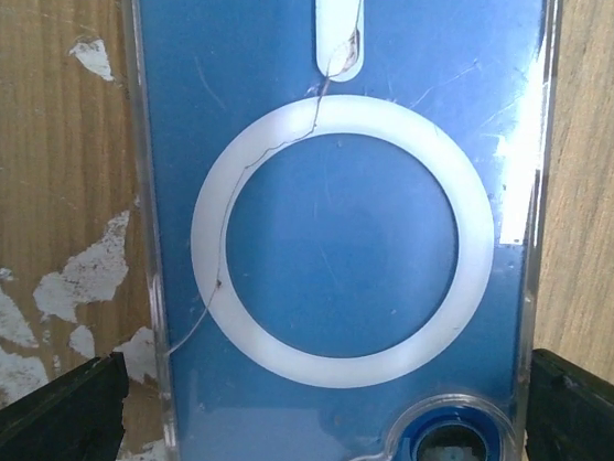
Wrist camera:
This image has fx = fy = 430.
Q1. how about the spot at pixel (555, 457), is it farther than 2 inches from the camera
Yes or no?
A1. yes

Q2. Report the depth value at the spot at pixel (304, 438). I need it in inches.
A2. The depth is 3.8 inches.

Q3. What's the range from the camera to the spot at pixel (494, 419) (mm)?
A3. I'd say 93 millimeters.

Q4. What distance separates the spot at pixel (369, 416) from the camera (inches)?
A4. It's 3.7 inches away.

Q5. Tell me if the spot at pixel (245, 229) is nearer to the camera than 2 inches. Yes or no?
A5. no

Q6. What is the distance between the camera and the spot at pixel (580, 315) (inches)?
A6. It's 3.6 inches away.

